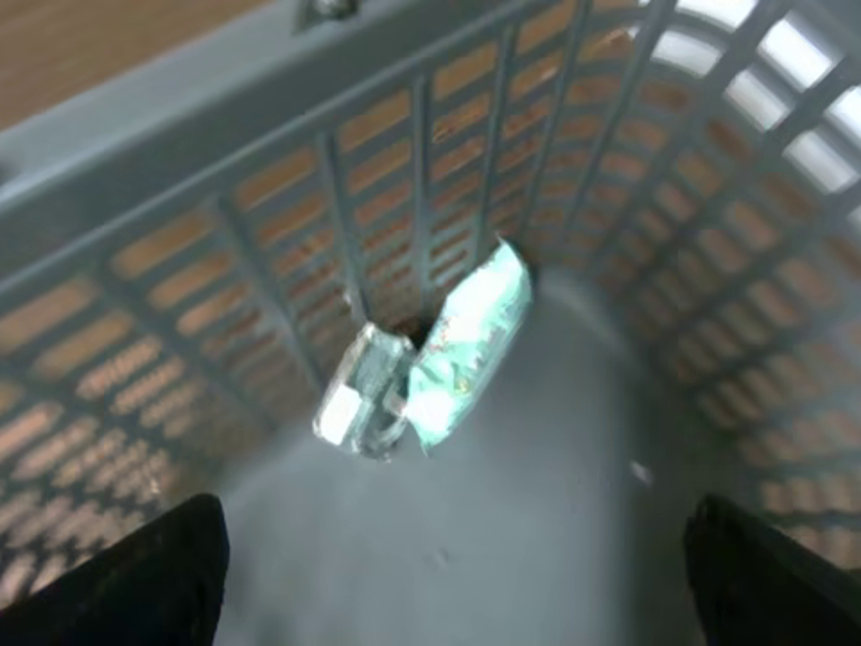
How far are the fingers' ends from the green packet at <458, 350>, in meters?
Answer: 0.231 meters.
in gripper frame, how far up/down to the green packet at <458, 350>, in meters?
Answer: Down 0.084 meters.
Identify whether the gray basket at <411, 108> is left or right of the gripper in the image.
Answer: Left.
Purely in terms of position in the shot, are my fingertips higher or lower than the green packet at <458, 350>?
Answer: Lower.
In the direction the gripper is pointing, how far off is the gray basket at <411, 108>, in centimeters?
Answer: 12.3 centimeters.
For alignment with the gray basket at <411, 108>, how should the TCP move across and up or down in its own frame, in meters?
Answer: Left 0.012 meters, up 0.053 meters.
